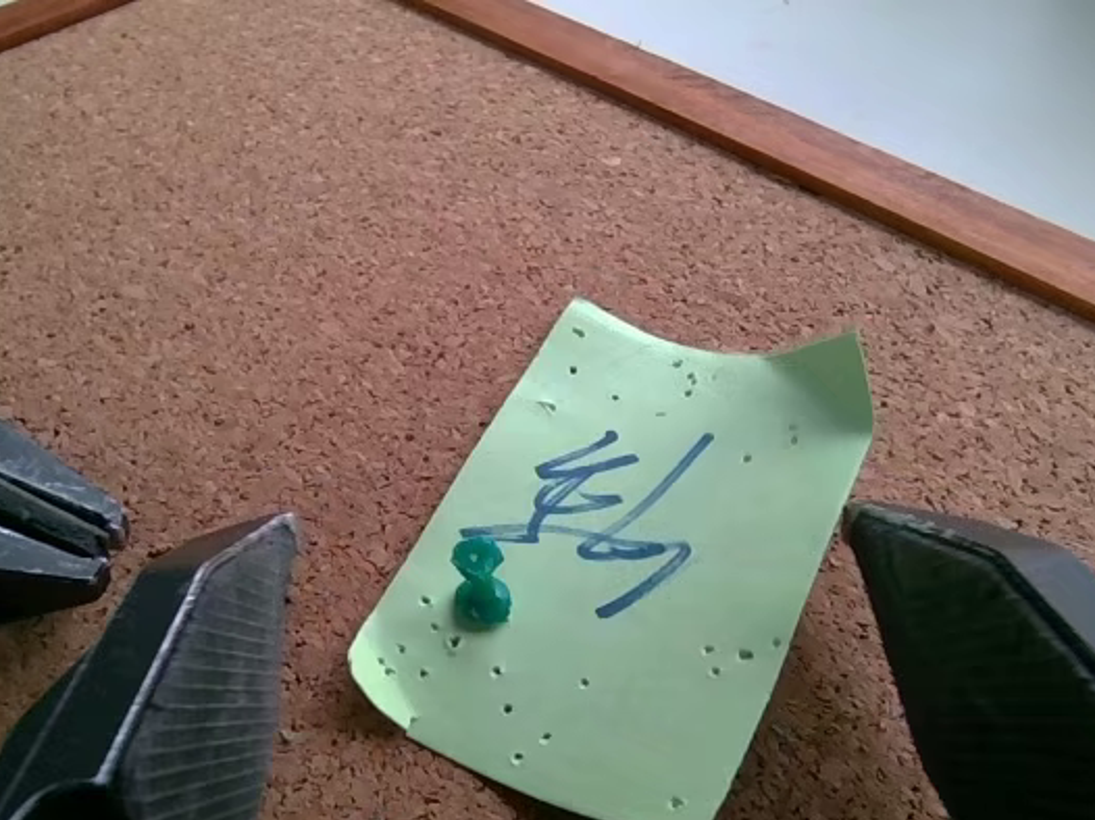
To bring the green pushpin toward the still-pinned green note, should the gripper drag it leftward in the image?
No.
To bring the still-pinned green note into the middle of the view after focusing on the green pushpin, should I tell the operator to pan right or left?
Right.
